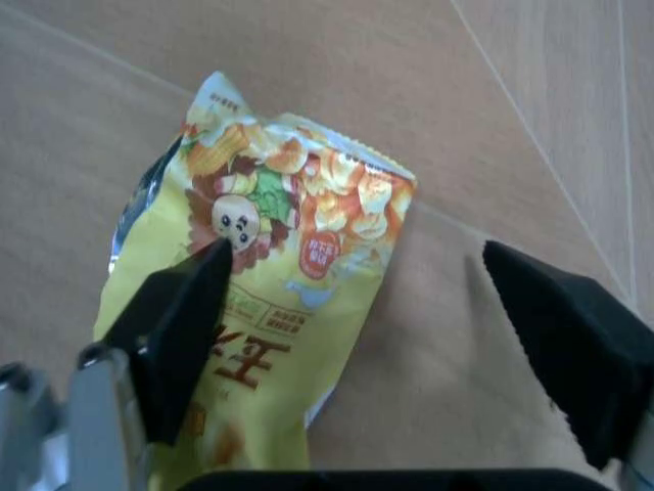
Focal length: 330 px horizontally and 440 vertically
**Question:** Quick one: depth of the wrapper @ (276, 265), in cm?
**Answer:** Approximately 12.2 centimetres.

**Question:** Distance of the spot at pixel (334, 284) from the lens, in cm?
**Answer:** Approximately 12.3 centimetres.

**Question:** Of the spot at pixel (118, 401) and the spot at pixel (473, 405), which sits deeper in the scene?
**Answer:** The spot at pixel (473, 405).

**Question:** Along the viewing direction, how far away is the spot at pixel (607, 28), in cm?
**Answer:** Approximately 20.7 centimetres.

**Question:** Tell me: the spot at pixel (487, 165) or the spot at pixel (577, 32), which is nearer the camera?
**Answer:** The spot at pixel (487, 165).

